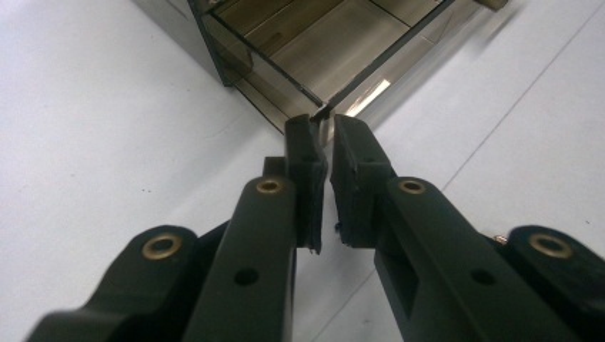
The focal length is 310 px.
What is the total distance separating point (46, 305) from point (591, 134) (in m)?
0.214

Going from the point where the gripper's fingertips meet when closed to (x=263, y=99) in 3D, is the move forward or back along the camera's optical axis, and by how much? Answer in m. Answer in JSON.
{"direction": "forward", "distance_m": 0.023}

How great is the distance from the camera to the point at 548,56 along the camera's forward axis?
0.453 ft

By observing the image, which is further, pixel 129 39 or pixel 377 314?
pixel 129 39

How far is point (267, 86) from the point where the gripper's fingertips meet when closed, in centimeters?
3.2

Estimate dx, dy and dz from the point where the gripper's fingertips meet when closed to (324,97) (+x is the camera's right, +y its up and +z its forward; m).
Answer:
(0.005, 0.027, 0.025)

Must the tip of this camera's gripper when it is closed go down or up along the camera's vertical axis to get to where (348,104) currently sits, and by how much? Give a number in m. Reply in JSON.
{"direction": "up", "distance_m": 0.018}

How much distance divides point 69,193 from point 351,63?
12.9 cm

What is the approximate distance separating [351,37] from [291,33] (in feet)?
0.092

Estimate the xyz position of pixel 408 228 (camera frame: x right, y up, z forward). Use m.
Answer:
(0.022, -0.012, 0.063)

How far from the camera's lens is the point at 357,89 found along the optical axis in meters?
0.102

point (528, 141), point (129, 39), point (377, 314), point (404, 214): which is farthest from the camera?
point (129, 39)

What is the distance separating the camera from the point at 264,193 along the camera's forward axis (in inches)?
2.81

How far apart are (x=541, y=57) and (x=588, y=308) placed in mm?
131

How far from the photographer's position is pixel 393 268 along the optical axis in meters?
0.075

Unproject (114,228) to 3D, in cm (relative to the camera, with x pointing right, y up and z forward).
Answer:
(-7.0, -2.1, 11.5)

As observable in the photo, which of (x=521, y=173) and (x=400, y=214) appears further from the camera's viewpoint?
(x=521, y=173)

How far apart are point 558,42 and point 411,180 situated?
12.7 cm

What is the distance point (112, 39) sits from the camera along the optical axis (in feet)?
0.489

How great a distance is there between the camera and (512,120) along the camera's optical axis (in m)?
0.127

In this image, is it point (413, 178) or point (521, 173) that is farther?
point (521, 173)

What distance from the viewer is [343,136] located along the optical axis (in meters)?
0.090

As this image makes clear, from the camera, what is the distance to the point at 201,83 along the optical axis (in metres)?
0.138

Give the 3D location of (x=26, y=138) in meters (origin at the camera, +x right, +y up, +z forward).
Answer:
(-0.117, 0.014, 0.130)

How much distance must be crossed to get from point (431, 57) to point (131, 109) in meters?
0.135

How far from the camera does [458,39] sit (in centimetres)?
14.3

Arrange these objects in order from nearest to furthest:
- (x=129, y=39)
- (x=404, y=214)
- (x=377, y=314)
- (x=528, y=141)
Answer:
(x=404, y=214) → (x=377, y=314) → (x=528, y=141) → (x=129, y=39)
